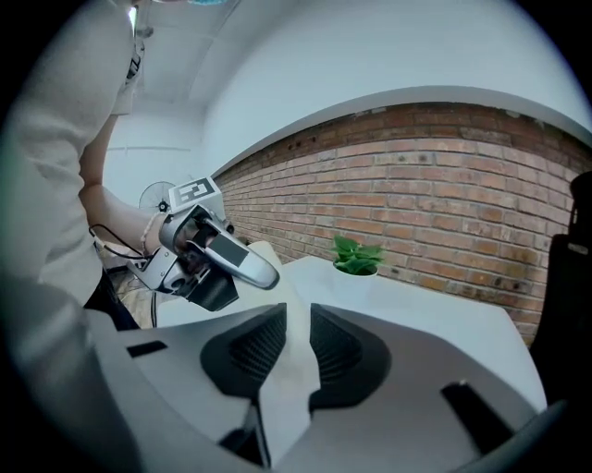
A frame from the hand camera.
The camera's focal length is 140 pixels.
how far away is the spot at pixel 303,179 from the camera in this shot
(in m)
0.804 m.

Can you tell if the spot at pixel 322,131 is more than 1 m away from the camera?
no

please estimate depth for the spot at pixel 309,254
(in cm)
Roughly 85.1 cm.

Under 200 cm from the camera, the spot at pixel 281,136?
yes

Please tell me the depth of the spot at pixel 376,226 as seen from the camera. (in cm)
The depth is 56.6 cm.

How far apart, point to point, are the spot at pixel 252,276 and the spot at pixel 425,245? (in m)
My estimate is 0.618 m.

